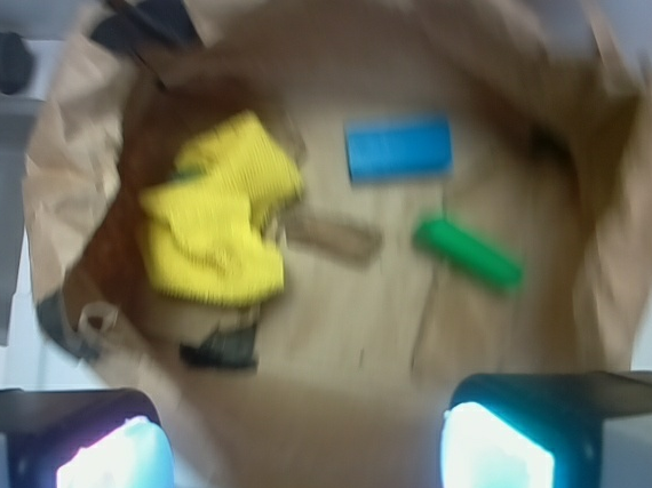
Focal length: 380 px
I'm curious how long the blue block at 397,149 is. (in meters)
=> 0.06 meters
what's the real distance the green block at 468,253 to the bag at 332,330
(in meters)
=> 0.09 meters
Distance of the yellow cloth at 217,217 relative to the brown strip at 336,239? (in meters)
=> 0.08 meters
